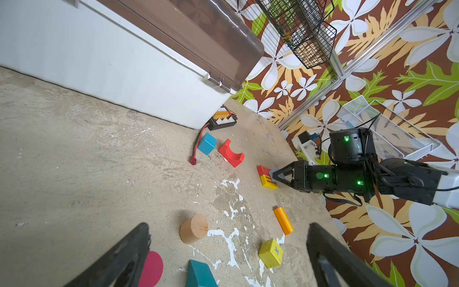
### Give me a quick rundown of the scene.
A tan tabletop has colorful toy-like blocks and small items scattered on it, with a black robot arm reaching in from the right. Behind it is a backdrop with a bold flower and leaf print, plus a dark wire basket and a white rack.

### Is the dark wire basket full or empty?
It looks empty.

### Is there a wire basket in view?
Yes, a dark one near the top.

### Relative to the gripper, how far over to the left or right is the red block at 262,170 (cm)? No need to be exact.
10 cm right.

